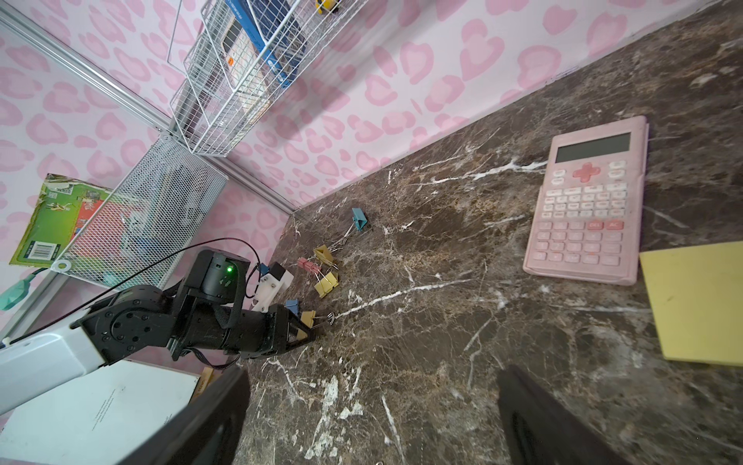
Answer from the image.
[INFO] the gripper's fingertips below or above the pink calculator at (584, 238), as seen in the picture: below
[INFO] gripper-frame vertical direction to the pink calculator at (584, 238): down
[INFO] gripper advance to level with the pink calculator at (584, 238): 150 millimeters
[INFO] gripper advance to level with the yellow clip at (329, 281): 354 millimeters
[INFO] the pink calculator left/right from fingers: right: 196 millimeters
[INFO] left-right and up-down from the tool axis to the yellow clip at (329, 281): left: 81 millimeters; down: 219 millimeters
